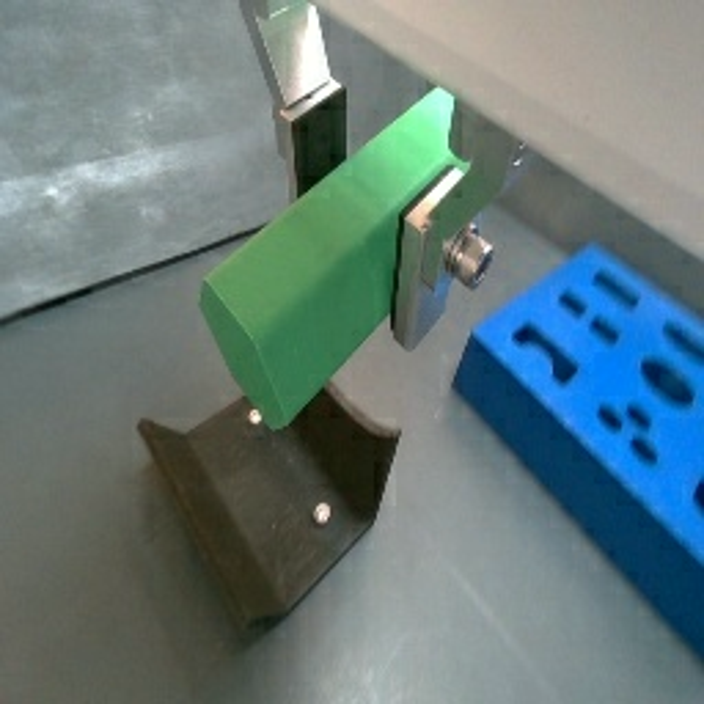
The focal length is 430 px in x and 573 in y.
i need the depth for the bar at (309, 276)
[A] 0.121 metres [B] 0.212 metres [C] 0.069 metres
A
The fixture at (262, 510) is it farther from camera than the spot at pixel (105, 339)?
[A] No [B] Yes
A
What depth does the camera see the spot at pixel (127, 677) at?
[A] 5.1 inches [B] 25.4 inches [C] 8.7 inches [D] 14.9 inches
C
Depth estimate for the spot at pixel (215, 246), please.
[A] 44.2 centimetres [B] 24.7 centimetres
A
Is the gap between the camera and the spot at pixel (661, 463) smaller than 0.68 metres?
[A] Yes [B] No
A
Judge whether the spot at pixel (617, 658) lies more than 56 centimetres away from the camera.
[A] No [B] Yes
A
